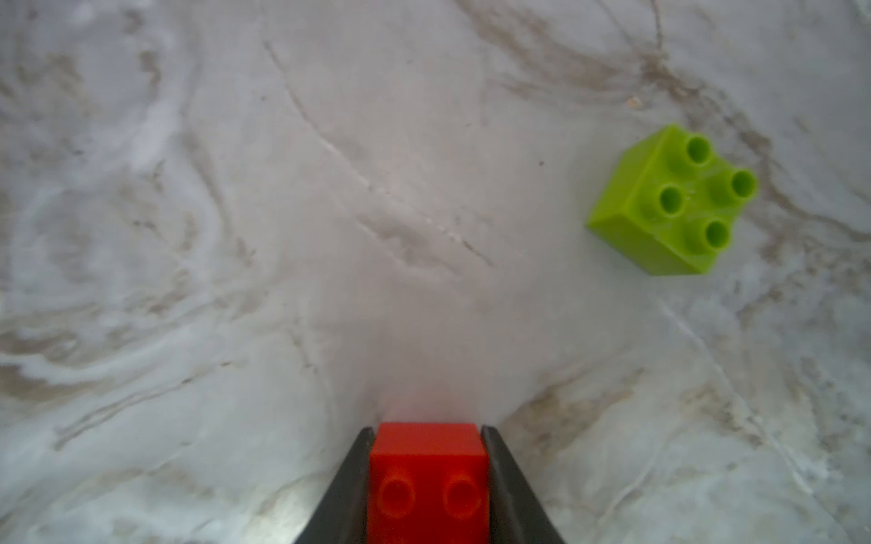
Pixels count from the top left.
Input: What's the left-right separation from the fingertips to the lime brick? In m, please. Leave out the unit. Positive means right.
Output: +0.069
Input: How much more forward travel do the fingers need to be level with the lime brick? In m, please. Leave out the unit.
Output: 0.024
